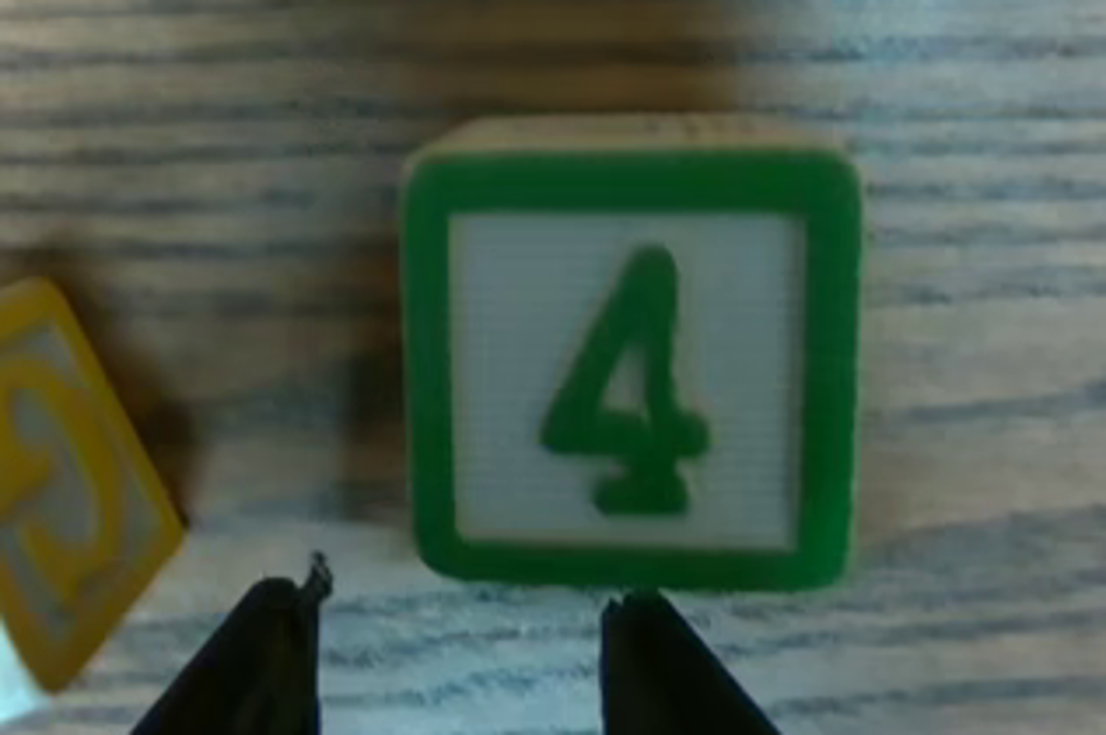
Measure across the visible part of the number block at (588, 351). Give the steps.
Physical size ~ 2.9 cm
Edges: (407, 351), (855, 351)
Size in pixels = 855 - 407 = 448 px
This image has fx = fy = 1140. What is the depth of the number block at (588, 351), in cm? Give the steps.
Distance = focal length * physical size / size in pixels = 1140 * 2.9 / 448 = 7.4 cm
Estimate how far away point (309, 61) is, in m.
0.104
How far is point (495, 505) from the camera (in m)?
0.077
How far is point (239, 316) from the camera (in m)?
0.109
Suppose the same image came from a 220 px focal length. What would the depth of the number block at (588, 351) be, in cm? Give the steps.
Distance = focal length * physical size / size in pixels = 220 * 2.9 / 448 = 1.4 cm
